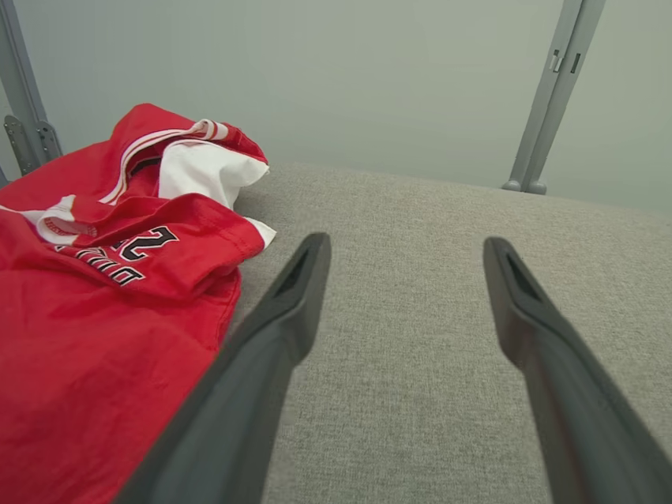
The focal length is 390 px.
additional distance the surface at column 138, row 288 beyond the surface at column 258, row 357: 15 cm
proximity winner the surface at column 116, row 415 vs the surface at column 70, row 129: The surface at column 116, row 415
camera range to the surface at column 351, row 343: 24 cm
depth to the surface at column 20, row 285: 21 cm
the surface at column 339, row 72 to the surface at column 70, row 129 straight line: 55 cm
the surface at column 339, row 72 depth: 66 cm
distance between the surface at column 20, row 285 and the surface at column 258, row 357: 19 cm
